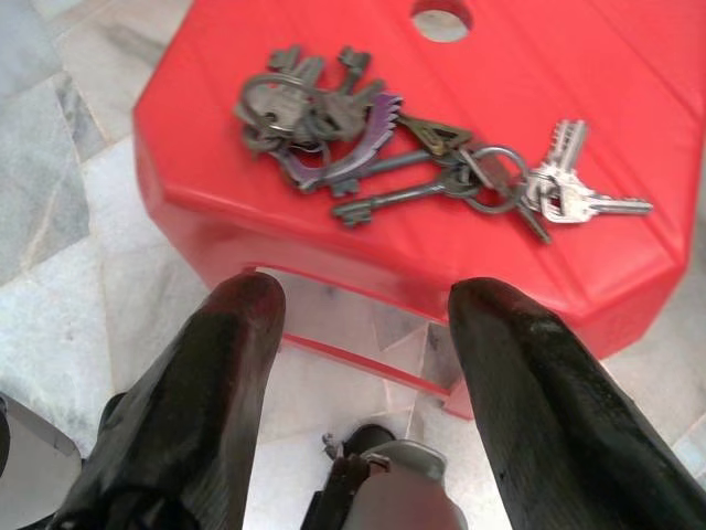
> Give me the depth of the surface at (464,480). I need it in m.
about 0.55 m
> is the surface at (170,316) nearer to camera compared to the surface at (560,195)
no
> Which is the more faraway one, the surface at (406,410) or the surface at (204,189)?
the surface at (406,410)
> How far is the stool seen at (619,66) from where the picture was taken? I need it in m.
about 0.20 m
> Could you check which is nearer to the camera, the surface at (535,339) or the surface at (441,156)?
the surface at (535,339)
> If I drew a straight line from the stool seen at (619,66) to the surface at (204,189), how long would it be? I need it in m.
about 0.19 m
